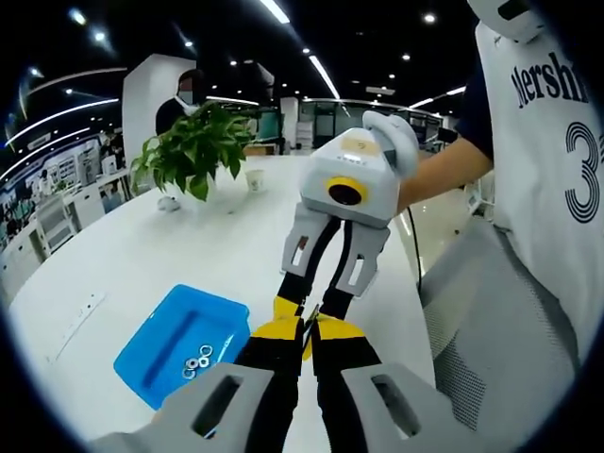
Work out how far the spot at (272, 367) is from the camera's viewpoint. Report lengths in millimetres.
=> About 60 mm.
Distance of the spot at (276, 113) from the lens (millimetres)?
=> The camera is 1541 mm from the spot at (276, 113).
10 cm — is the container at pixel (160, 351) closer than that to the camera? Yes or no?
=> No.
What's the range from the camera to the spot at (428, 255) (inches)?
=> Around 67.2 in.
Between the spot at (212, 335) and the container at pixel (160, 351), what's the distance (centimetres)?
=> They're about 8.4 cm apart.
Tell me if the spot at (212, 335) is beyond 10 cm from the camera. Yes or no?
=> Yes.
